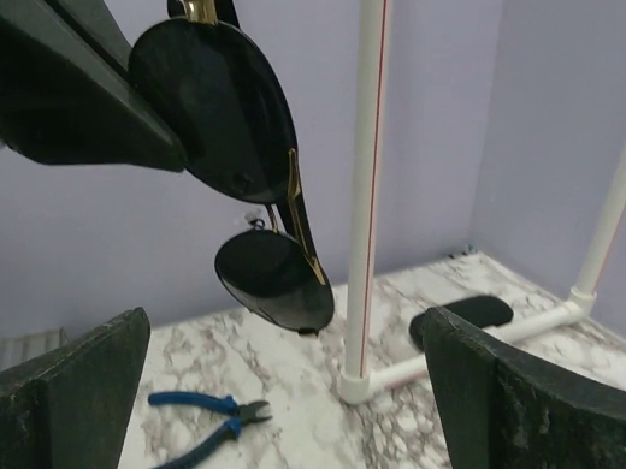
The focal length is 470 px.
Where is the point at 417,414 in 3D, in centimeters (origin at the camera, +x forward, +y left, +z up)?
(54.5, -12.2, -21.1)

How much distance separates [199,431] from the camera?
0.524 metres

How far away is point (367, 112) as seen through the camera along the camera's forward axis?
39.2 centimetres

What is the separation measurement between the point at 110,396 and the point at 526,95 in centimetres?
78.7

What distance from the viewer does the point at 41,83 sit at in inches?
6.24

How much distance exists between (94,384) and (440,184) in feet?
2.661

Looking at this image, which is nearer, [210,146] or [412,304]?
[210,146]

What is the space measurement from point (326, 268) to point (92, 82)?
27.56 inches

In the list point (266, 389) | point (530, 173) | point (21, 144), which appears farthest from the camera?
point (530, 173)

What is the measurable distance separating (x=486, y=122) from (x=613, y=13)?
25.8 cm

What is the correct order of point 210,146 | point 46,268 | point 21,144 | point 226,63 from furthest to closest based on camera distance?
point 46,268, point 21,144, point 210,146, point 226,63

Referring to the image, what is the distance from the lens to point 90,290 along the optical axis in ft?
2.235

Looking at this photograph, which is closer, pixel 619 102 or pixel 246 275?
pixel 246 275

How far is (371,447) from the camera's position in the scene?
503mm

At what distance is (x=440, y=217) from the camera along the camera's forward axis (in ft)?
2.932

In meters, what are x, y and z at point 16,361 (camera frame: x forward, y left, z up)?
(0.628, 0.410, -0.175)

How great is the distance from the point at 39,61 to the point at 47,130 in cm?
3.1

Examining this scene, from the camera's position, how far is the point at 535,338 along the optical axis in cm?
66.5

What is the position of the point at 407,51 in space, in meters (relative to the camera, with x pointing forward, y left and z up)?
(0.723, -0.141, 0.274)

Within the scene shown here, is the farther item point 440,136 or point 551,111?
point 440,136

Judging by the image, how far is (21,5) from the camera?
14.3 cm

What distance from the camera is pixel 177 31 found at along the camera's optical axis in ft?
0.416

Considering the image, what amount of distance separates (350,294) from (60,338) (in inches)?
18.15
